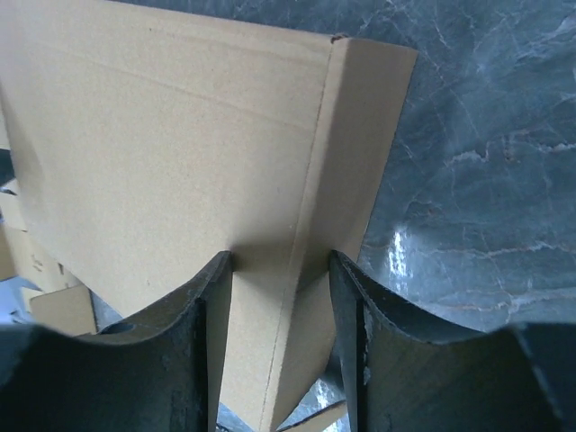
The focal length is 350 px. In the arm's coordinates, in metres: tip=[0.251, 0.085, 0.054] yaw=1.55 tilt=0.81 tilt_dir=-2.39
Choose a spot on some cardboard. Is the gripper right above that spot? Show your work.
Cardboard: at (176, 139)
Going straight down, the gripper lands at: (281, 259)
Error right in the image ≈ -0.043 m
Error up in the image ≈ 0.049 m
Image right, in the arm's axes = (cos(yaw), sin(yaw)) = (cos(1.55), sin(1.55)) = (0.021, 1.000)
Image up, in the arm's axes = (-sin(yaw), cos(yaw)) = (-1.000, 0.021)
Move = error right · image right + error up · image up = -0.043 · (0.021, 1.000) + 0.049 · (-1.000, 0.021) = (-0.050, -0.042) m
Target = tip + move = (0.251, 0.085) + (-0.050, -0.042) = (0.201, 0.043) m
Length of the move = √((-0.050)² + (-0.042)²) = 0.065 m
Lined up (within 0.02 m)? 0.065 ≥ 0.02, so no
